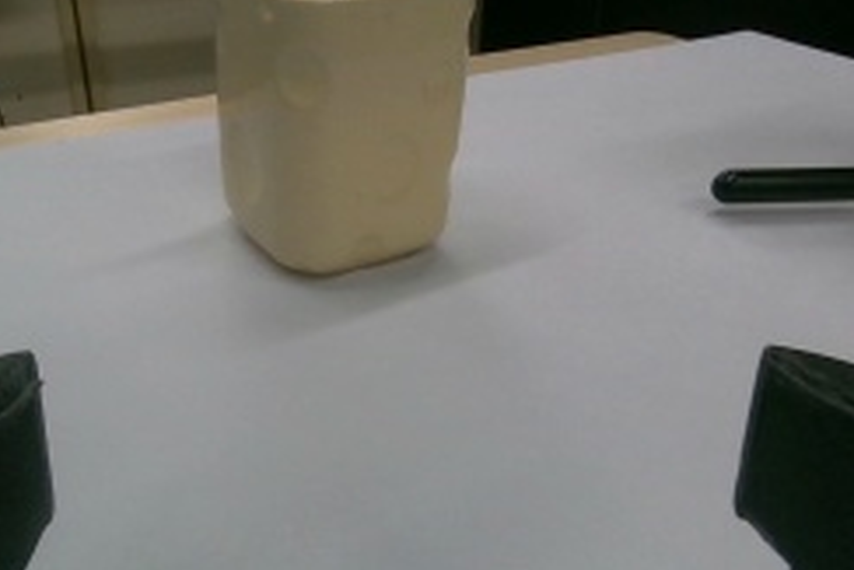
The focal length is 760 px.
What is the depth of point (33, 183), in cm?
38.2
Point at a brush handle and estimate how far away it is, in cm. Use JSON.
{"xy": [806, 180], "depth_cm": 35.3}
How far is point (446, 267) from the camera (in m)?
0.322
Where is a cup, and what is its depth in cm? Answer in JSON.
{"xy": [341, 106], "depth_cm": 26.5}
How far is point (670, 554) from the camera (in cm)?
20.1
